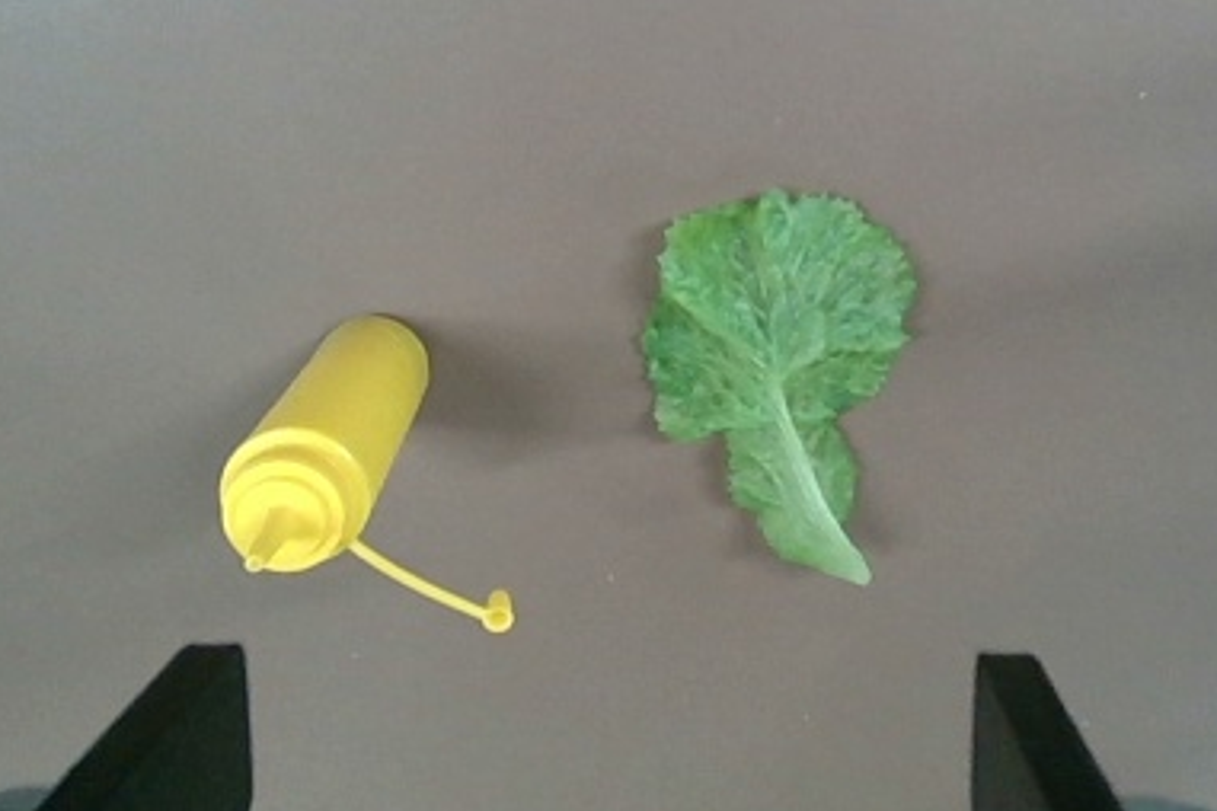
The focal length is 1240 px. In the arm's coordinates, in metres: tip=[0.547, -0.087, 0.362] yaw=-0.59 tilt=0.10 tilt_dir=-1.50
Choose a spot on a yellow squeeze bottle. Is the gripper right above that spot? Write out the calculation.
Yellow squeeze bottle: pixel (301, 483)
Where the gripper would land: (616, 207)
Offset right in the picture ~ -0.099 m
Offset up in the picture ~ -0.058 m
Picture right, in the arm's axes = (cos(yaw), sin(yaw)) = (cos(-0.59), sin(-0.59)) = (0.831, -0.556)
Picture up, in the arm's axes = (-sin(yaw), cos(yaw)) = (0.556, 0.831)
Move = offset right * picture right + offset up * picture up = -0.099 * (0.831, -0.556) + (-0.058) * (0.556, 0.831) = (-0.115, 0.007) m
New position = tip + move = (0.547, -0.087) + (-0.115, 0.007) = (0.432, -0.080) m
Length of the move = sqrt((-0.115)**2 + 0.007**2) = 0.115 m
Lined up (within 0.02 m)? 0.115 >= 0.02, so no
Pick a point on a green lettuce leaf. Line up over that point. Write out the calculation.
Green lettuce leaf: pixel (777, 330)
Where the gripper would land: (616, 207)
Offset right in the picture ~ 0.066 m
Offset up in the picture ~ -0.051 m
Picture right, in the arm's axes = (cos(yaw), sin(yaw)) = (cos(-0.59), sin(-0.59)) = (0.831, -0.556)
Picture up, in the arm's axes = (-sin(yaw), cos(yaw)) = (0.556, 0.831)
Move = offset right * picture right + offset up * picture up = 0.066 * (0.831, -0.556) + (-0.051) * (0.556, 0.831) = (0.026, -0.079) m
New position = tip + move = (0.547, -0.087) + (0.026, -0.079) = (0.573, -0.166) m
Length of the move = sqrt(0.026**2 + (-0.079)**2) = 0.083 m
Lined up before the move (within 0.02 m)? 0.083 >= 0.02, so no
